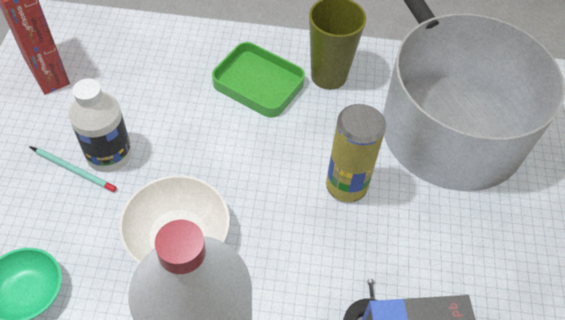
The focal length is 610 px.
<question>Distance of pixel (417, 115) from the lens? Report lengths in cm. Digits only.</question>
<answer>69.9</answer>
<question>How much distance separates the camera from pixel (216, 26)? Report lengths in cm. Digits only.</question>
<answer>91.3</answer>
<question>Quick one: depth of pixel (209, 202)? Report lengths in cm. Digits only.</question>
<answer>72.0</answer>
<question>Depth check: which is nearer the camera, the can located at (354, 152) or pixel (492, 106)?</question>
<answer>can located at (354, 152)</answer>
